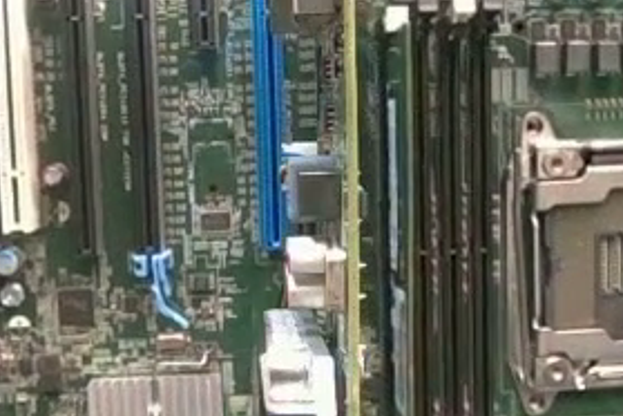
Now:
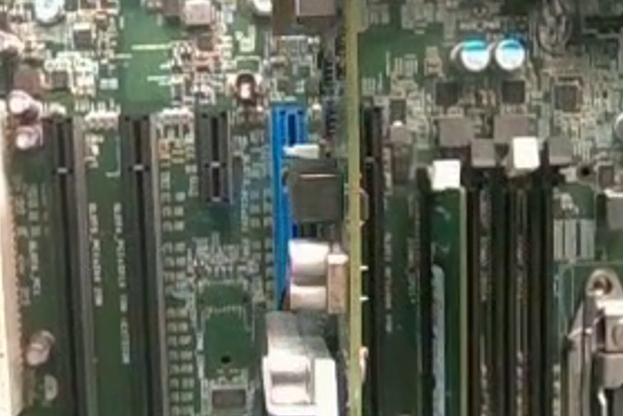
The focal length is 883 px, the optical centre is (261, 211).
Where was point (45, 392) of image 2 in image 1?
[59, 215]
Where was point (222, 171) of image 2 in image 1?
[209, 19]
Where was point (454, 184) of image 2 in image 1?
[403, 24]
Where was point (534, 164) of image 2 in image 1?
[472, 9]
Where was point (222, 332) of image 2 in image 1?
[209, 164]
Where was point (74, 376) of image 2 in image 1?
[84, 200]
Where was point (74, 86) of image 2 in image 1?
out of view
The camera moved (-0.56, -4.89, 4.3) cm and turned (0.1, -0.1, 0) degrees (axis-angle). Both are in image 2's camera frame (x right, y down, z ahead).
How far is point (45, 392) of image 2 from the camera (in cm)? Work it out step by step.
Same point in image 1: (59, 215)
Lens distortion: small
With the camera's turn undone = (59, 215) rotated by (-0.1, 0.1, 0) degrees = (61, 217)
Parallax in y = 217 - 392 = -175 px
Pixels from centre = 217 - 211 = 6 px
Depth = (focal length * move down - pixels from centre * move ahead) / parallax = (883 * (-4.89) - 6 * 4.3) / (-175) = (-4317.87 - 25.8) / (-175) = -4343.67 / (-175) = 24.8 cm
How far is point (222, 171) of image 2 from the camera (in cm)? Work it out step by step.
Same point in image 1: (209, 19)
Lens distortion: small
With the camera's turn undone = (209, 19) rotated by (-0.1, 0.1, 0) degrees = (211, 21)
Parallax in y = 21 - 171 = -150 px
Pixels from centre = 21 - 211 = -190 px
Depth = (focal length * move down - pixels from centre * move ahead) / parallax = (883 * (-4.89) - (-190) * 4.3) / (-150) = (-4317.87 - (-817)) / (-150) = -3500.87 / (-150) = 23.3 cm
